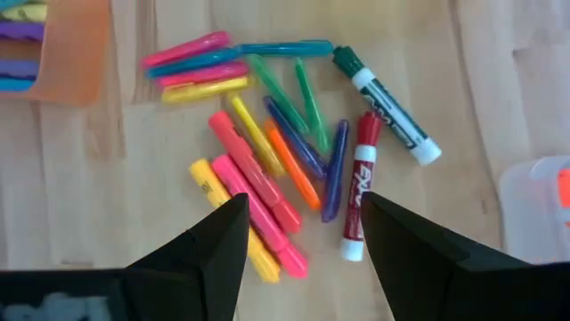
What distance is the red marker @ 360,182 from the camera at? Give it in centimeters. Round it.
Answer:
Somewhere near 23 cm.
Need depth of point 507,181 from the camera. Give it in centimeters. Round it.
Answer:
Around 23 cm.
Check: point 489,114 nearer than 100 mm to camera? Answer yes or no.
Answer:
no
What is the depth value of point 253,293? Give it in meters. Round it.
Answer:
0.25 m.
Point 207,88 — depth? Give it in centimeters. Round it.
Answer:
Point 207,88 sits about 26 cm away.
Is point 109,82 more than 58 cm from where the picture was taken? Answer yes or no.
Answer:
no
